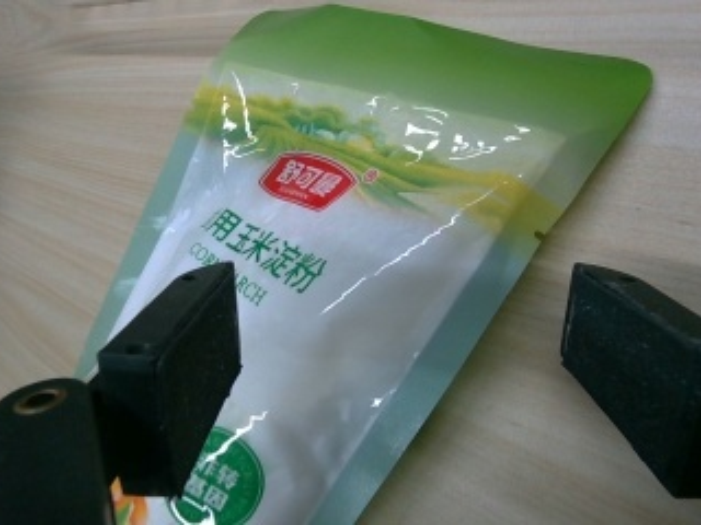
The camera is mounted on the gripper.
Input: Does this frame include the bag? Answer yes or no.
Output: Yes
